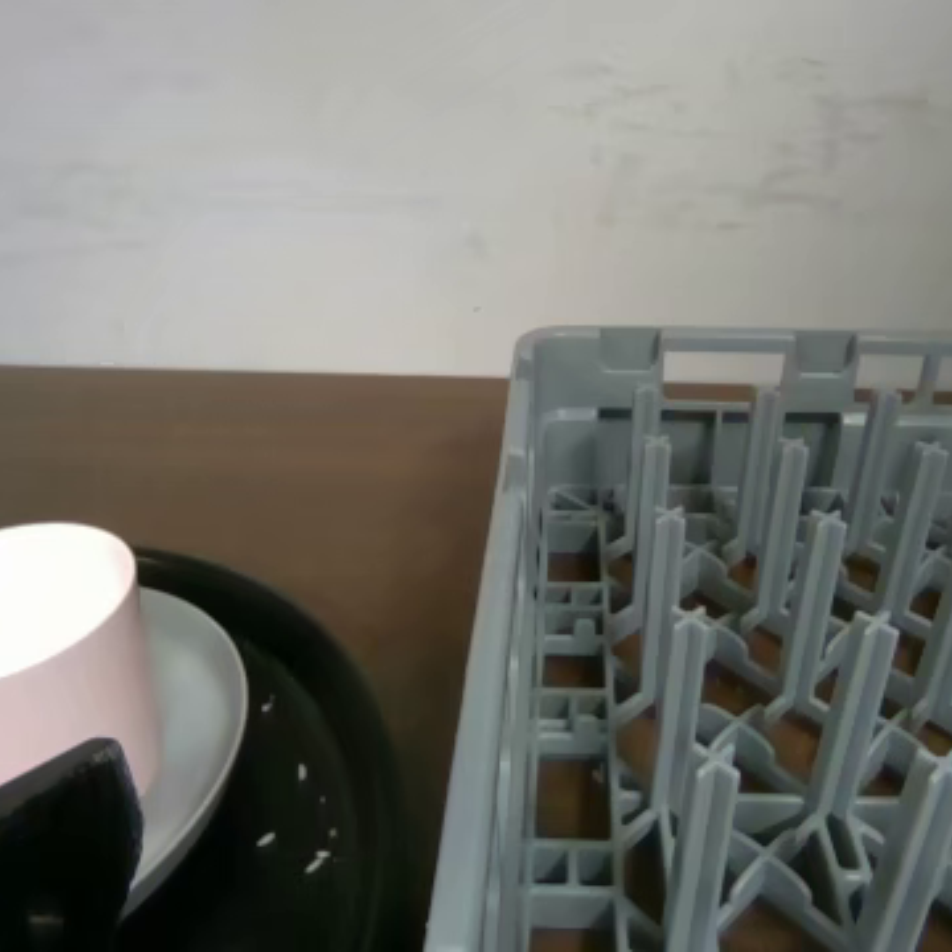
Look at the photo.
Operator: So the gripper's too far from the round black tray @ (292, 881) — which way should it move in the image, up or down?
Robot: down
Operator: Can you tell if the round black tray @ (292, 881) is to the left of your hand? Reply YES or NO.
Robot: YES
